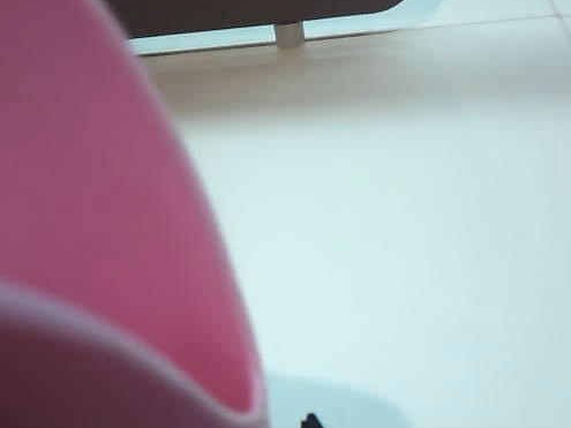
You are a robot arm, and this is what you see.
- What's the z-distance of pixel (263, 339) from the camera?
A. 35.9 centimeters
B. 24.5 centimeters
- B
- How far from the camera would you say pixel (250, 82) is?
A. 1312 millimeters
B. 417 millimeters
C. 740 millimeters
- B
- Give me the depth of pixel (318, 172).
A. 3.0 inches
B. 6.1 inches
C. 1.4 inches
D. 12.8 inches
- D
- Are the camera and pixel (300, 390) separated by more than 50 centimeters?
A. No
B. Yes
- A
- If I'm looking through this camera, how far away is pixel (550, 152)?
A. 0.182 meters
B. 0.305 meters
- B
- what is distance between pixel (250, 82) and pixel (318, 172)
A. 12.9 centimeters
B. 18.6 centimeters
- A
